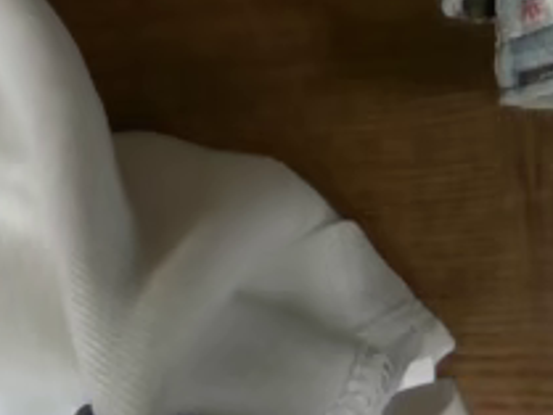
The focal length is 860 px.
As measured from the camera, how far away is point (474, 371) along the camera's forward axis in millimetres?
227

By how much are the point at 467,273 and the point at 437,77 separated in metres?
0.049

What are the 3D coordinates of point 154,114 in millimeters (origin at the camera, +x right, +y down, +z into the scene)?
(-33, -25, 227)

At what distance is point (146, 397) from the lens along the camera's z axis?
3.67 inches

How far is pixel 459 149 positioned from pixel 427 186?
12 millimetres

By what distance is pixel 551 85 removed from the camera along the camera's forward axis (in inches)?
5.97

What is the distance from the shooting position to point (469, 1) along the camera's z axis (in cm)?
16.4

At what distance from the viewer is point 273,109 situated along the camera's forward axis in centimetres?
22.1

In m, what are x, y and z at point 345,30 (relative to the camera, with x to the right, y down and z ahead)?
(0.016, -0.044, 0.215)

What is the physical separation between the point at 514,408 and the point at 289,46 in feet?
0.347

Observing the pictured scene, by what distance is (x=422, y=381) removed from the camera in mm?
220

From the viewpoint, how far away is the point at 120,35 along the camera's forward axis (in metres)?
0.224

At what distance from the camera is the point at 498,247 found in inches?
8.68

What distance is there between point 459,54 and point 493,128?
0.020 metres

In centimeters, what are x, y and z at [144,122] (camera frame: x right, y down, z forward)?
(-3.6, -2.3, 22.7)

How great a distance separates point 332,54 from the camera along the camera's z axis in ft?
0.710
